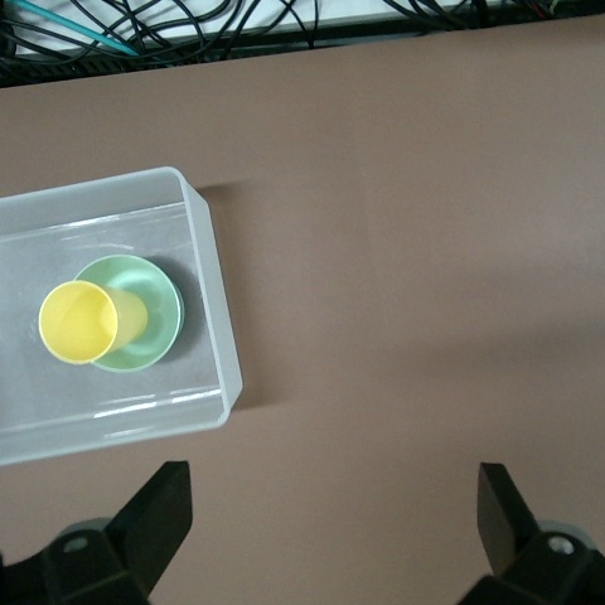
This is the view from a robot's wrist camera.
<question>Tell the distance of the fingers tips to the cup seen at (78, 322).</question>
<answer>43.3 centimeters</answer>
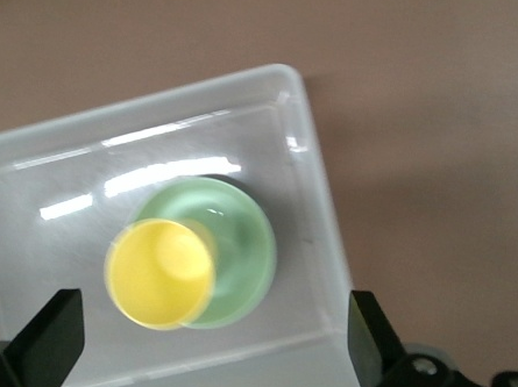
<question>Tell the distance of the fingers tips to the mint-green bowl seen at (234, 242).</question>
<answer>24.1 centimeters</answer>
